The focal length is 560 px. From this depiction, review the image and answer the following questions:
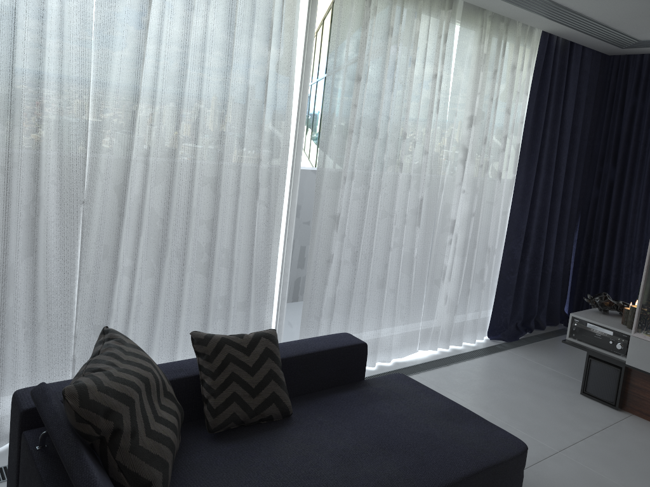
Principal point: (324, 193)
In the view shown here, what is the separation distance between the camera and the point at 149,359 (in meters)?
2.06

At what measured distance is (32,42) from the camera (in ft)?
7.72

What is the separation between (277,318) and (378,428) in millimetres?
1211

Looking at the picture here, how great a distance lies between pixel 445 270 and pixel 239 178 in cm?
186

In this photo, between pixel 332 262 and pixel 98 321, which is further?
pixel 332 262

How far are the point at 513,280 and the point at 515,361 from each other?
0.71m

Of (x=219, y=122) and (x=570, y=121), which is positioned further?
(x=570, y=121)

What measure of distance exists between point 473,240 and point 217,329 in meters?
2.18

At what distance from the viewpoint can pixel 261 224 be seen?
10.5 ft

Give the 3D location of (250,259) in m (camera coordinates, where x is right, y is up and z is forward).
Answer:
(-0.42, -0.37, 3.14)

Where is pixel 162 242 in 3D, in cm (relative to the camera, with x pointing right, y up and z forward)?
(-82, -25, 281)

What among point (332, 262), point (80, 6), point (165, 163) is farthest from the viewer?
point (332, 262)

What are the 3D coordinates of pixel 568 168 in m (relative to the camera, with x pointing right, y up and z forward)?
(2.19, 0.23, 5.04)

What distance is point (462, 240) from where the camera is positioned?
4.28m

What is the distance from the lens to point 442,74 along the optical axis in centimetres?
382

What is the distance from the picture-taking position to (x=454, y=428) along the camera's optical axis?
2.51m

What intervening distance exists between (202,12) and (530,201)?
315cm

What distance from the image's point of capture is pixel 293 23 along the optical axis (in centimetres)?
312

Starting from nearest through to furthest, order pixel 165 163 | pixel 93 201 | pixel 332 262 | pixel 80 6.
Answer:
1. pixel 80 6
2. pixel 93 201
3. pixel 165 163
4. pixel 332 262

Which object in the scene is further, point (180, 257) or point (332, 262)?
point (332, 262)

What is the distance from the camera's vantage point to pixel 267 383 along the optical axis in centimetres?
236

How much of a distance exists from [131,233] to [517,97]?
3.12 metres

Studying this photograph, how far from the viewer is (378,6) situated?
11.4ft
